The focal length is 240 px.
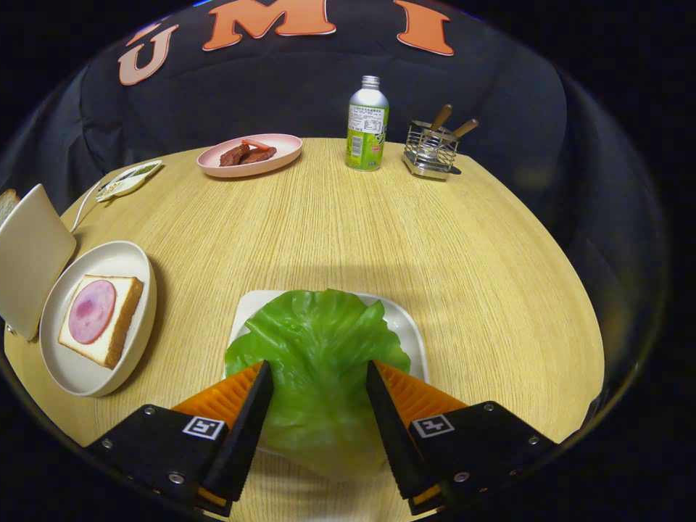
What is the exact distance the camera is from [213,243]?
237 millimetres

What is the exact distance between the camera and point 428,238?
0.271 metres

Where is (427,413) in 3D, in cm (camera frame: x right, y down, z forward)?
(3.7, 7.4, 7.8)

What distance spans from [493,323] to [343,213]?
22.4 cm

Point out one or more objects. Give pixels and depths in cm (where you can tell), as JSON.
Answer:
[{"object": "drink bottle", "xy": [367, 125], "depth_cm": 31.3}, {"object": "wire caddy", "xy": [430, 151]}, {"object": "bread slice", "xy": [122, 319], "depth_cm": 12.9}, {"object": "white tray", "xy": [408, 326], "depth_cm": 17.2}, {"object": "bench", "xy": [299, 232], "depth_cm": 26.2}, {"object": "small packet", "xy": [129, 180], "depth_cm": 33.0}]

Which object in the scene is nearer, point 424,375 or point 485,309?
point 424,375

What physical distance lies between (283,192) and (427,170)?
0.249 metres

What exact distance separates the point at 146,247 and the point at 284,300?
0.738 feet

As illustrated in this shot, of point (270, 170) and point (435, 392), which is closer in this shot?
point (435, 392)

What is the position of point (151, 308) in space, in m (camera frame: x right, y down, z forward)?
(-0.161, 0.044, 0.143)

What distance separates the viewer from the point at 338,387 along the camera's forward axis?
0.122 metres

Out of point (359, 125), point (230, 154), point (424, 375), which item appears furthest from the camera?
point (230, 154)

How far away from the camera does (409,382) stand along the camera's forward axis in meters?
0.109

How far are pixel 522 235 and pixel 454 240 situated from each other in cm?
15.4

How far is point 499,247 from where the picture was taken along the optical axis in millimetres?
273

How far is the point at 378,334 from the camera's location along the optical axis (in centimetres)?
15.2

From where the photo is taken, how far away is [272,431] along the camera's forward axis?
9.7 cm

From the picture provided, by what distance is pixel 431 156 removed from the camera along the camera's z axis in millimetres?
357
